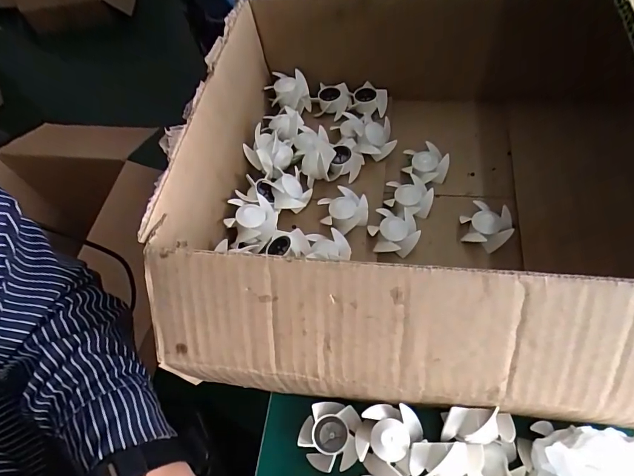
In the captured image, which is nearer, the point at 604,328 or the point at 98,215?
the point at 604,328

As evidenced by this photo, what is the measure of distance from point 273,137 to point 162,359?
22.3cm

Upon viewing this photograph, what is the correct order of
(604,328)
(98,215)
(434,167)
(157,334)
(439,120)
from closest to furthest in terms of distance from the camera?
(604,328) → (157,334) → (434,167) → (439,120) → (98,215)

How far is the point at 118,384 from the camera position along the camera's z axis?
29.7 cm

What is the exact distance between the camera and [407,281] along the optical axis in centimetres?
20.4

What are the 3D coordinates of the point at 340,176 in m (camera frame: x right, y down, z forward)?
(0.023, -0.059, 0.380)

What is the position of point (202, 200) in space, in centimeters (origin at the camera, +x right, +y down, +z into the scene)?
(-8.9, -2.9, 31.2)

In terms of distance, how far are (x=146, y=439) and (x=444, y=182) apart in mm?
326

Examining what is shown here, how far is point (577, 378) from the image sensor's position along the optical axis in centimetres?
20.0

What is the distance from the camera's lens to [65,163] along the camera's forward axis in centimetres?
102.5

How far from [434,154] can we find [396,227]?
0.316 feet

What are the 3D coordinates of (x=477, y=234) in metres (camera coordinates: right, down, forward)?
(0.137, -0.002, 0.326)

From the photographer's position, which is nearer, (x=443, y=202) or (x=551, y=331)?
(x=551, y=331)

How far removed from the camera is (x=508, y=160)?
0.384 metres

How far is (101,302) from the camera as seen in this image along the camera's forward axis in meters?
0.347

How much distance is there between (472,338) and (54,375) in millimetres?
293

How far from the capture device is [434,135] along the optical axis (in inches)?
15.45

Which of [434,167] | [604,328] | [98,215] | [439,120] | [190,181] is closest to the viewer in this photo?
[604,328]

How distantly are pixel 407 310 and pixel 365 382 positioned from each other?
0.183 feet

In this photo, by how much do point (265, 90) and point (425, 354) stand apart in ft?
1.093

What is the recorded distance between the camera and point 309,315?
0.224m

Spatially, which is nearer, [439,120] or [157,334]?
[157,334]

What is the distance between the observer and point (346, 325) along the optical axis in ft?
0.719
